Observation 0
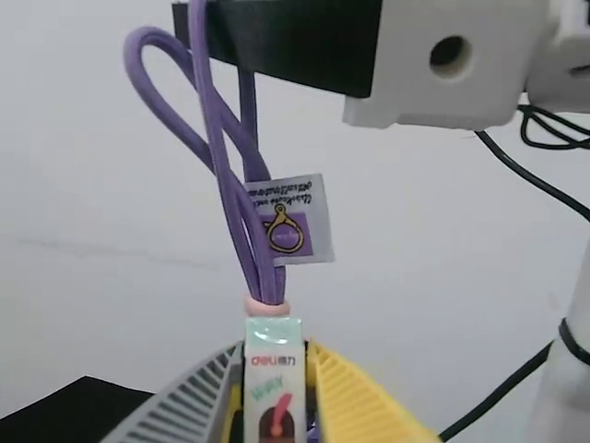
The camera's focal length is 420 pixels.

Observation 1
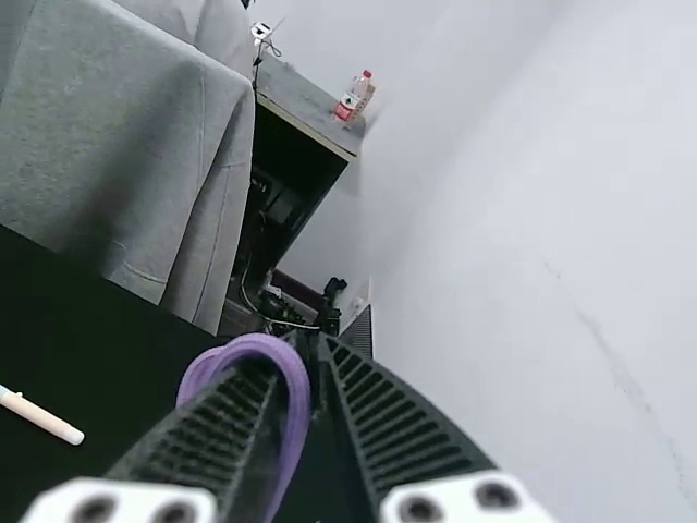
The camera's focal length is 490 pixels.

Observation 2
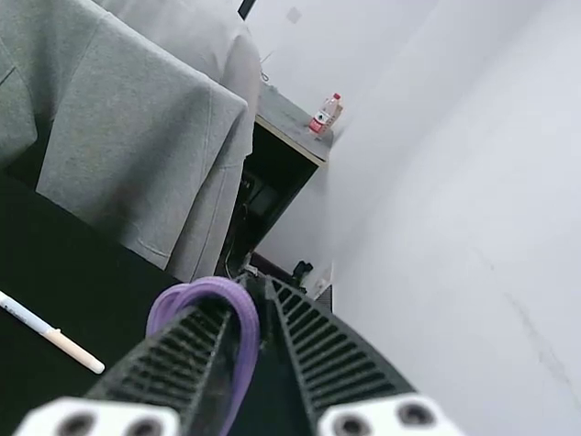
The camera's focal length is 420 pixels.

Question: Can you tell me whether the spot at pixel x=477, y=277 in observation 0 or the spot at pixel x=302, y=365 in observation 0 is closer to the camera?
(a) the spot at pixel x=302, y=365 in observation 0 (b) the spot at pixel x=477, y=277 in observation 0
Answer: a

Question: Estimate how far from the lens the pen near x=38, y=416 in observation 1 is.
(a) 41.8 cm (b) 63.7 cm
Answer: a

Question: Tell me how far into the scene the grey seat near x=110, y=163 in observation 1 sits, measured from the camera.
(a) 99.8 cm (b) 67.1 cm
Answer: b

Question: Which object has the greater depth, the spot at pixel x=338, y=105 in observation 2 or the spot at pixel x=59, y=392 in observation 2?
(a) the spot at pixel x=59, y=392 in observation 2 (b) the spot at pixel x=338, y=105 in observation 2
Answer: b

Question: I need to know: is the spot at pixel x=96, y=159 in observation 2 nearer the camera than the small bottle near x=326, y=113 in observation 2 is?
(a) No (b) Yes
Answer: b

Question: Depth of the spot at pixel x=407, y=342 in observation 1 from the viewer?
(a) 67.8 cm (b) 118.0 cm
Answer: b

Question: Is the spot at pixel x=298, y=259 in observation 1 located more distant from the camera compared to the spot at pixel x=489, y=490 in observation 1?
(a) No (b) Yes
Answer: b

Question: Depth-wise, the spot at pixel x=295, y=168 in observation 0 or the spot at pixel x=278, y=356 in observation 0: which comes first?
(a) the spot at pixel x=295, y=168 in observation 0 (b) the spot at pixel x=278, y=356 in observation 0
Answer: b

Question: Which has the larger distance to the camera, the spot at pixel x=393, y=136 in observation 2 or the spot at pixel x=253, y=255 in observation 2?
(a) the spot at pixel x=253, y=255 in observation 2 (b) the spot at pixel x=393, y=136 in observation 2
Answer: a

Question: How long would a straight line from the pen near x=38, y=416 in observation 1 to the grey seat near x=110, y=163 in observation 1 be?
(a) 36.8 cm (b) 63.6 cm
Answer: a

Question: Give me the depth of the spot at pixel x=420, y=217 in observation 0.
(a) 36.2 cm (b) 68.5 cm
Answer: b

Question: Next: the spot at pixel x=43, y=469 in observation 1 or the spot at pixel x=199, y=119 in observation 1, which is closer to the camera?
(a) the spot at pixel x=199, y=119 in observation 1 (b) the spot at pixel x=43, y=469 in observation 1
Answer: b

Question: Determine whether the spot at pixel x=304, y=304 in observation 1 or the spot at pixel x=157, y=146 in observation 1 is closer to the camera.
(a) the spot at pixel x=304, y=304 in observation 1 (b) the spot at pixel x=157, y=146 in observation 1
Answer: b

